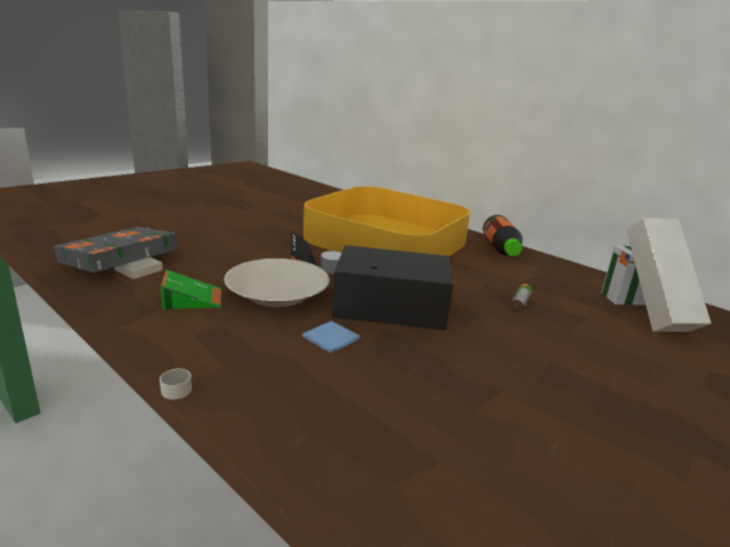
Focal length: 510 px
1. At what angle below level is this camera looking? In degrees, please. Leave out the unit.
23
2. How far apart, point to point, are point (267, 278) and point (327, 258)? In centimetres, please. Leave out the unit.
11
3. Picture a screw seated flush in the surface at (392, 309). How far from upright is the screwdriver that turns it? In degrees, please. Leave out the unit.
90
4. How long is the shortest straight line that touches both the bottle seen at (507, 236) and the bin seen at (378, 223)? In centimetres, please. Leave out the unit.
4
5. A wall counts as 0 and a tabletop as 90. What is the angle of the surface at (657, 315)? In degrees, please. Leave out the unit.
0
